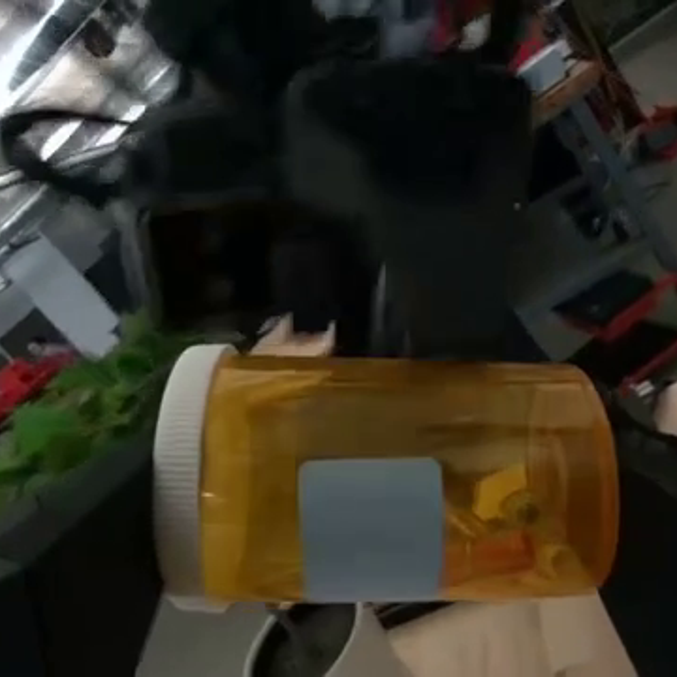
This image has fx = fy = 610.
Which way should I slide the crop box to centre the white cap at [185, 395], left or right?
left

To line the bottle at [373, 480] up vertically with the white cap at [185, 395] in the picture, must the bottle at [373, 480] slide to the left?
yes

